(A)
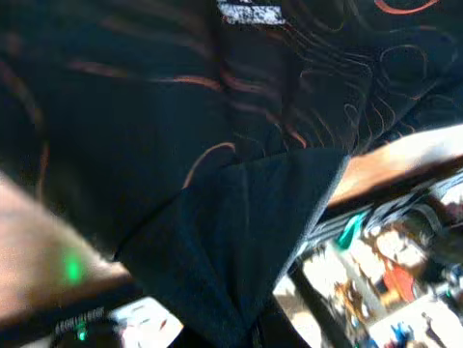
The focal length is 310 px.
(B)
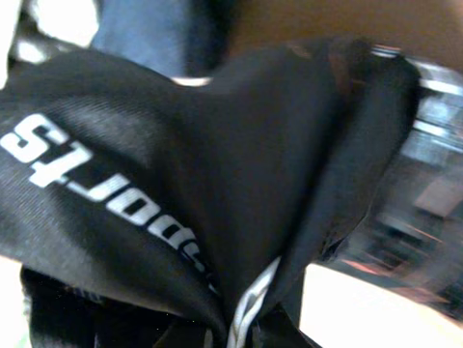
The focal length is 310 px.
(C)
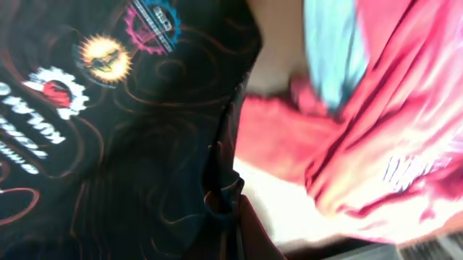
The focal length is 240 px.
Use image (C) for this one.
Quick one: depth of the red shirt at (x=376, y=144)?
It's 0.214 metres away.
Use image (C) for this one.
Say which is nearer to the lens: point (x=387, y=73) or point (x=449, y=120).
Should be point (x=387, y=73).
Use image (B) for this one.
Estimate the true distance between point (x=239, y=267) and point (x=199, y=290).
roughly 0.013 metres
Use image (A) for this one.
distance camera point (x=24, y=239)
Roughly 0.241 metres.
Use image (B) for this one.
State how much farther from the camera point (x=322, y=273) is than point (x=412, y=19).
About 0.092 metres.
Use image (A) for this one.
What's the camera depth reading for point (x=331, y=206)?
About 0.439 metres from the camera.
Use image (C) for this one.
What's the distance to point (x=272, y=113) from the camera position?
Estimated at 0.212 metres.
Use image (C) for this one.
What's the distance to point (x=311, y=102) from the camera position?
Close to 0.202 metres.
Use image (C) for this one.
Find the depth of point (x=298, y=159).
The depth is 0.235 metres.
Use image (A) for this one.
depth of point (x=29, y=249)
I'd estimate 0.250 metres.
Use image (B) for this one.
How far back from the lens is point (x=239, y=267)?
Its depth is about 0.083 metres.
